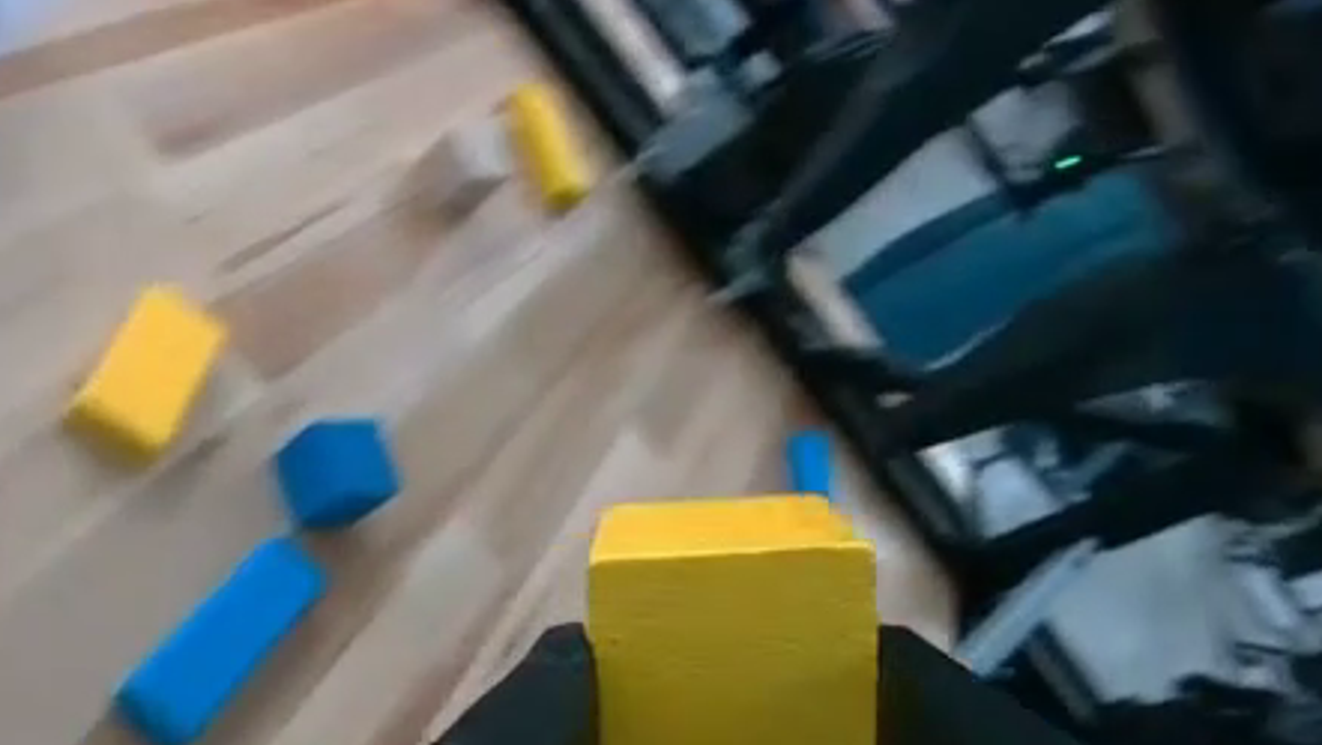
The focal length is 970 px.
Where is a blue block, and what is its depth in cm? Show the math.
Position in the image: (189, 680)
Endpoints: (138, 730), (307, 561)
Size in pixels = √((307 − 138)² + (730 − 561)²) = 239 px
True size ≈ 7.6 cm
Distance = focal length × true size ÷ size in pixels = 970 × 7.6 ÷ 239 = 30.8 cm
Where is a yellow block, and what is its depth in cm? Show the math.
Position in the image: (734, 578)
Endpoints: (597, 663), (875, 654)
Size in pixels = √((875 − 597)² + (663 − 654)²) = 278 px
True size ≈ 2.8 cm
Distance = focal length × true size ÷ size in pixels = 970 × 2.8 ÷ 278 = 9.8 cm
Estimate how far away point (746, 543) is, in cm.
10.0
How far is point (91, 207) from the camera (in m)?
0.349
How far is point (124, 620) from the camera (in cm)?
29.8
